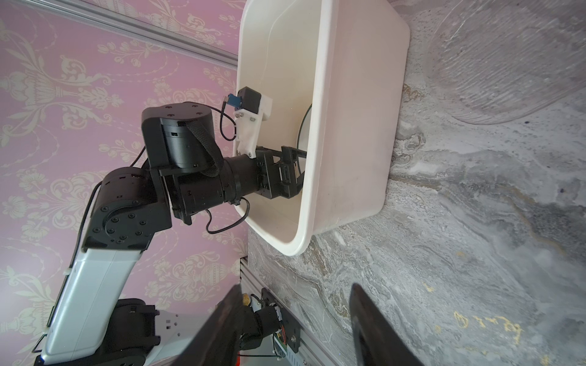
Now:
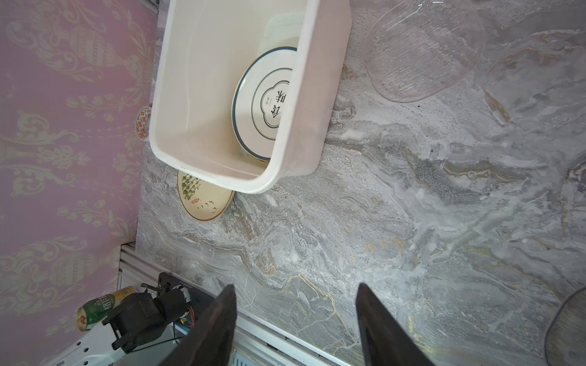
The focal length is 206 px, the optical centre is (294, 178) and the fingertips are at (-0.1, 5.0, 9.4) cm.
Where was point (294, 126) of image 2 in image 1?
[318, 190]
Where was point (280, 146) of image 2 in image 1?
[304, 213]
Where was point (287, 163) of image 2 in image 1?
[324, 221]
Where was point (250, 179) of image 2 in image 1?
[286, 242]
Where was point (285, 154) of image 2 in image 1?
[310, 220]
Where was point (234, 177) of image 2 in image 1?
[276, 238]
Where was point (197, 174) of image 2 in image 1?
[256, 230]
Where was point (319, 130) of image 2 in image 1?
[376, 168]
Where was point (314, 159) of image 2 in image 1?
[376, 200]
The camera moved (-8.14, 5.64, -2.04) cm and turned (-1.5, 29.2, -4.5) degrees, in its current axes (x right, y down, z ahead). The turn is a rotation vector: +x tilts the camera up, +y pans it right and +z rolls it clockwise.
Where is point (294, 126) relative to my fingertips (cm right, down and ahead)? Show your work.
In image 1: (318, 190)
Lens distortion: small
Corrected for the turn = (318, 190) rotated by (1.5, -29.2, 4.5) degrees = (208, 183)
Disparity in x = 208 − 294 = -86 px
Pixels from centre = 208 − 294 = -86 px
Depth = (focal length × move right − pixels from centre × move ahead) / disparity = (206 × (-8.14) − (-86) × (-2.04)) / (-86) = (-1676.84 − 175.44) / (-86) = -1852.28 / (-86) = 21.5 cm
Right of the camera ≈ 0.0 cm
Down from the camera ≈ -5.1 cm
From the fingertips = (right, down, depth) − fingertips = (0.0, -5.1, 21.5) − (-0.1, 5.0, 9.4) = (0.1, -10.1, 12.1) cm
Would closing now pinch that exact spot? no
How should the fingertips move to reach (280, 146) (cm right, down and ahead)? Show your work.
In image 1: (304, 213)
Lens distortion: small
Corrected for the turn = (304, 213) rotated by (1.5, -29.2, 4.5) degrees = (189, 207)
Disparity in x = 189 − 280 = -91 px
Pixels from centre = 189 − 294 = -105 px
Depth = (focal length × move right − pixels from centre × move ahead) / disparity = (206 × (-8.14) − (-105) × (-2.04)) / (-91) = (-1676.84 − 214.2) / (-91) = -1891.04 / (-91) = 20.8 cm
Right of the camera ≈ -1.5 cm
Down from the camera ≈ -3.0 cm
From the fingertips = (right, down, depth) − fingertips = (-1.5, -3.0, 20.8) − (-0.1, 5.0, 9.4) = (-1.4, -8.0, 11.4) cm
Would closing now pinch that exact spot? no
